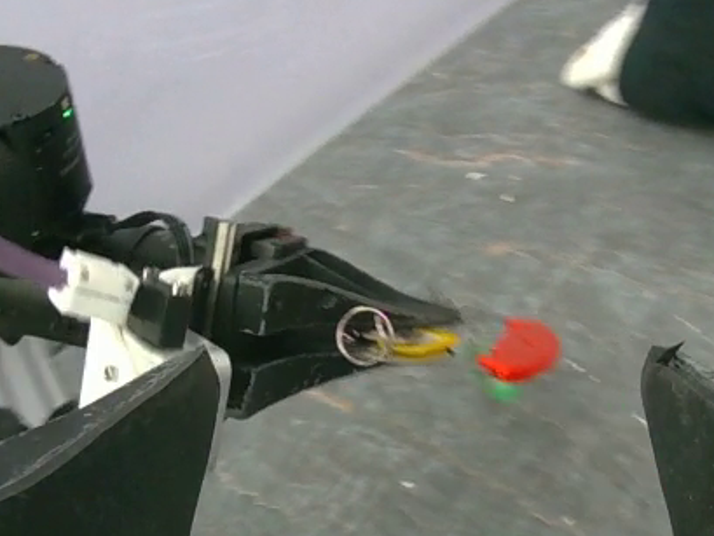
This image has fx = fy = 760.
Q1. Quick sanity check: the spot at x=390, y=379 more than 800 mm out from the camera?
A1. No.

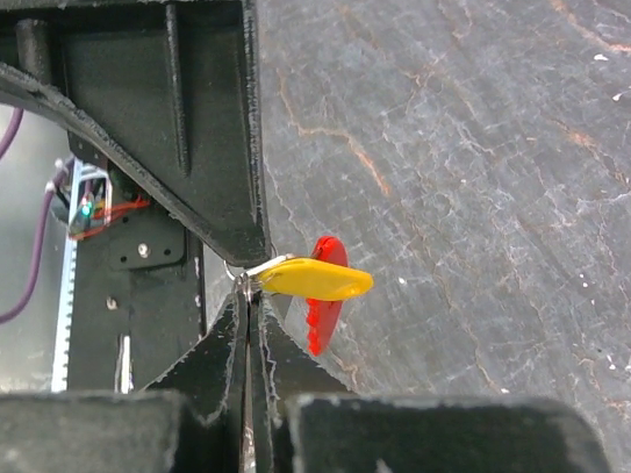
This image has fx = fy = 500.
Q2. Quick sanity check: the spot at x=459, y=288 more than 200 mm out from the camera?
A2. Yes.

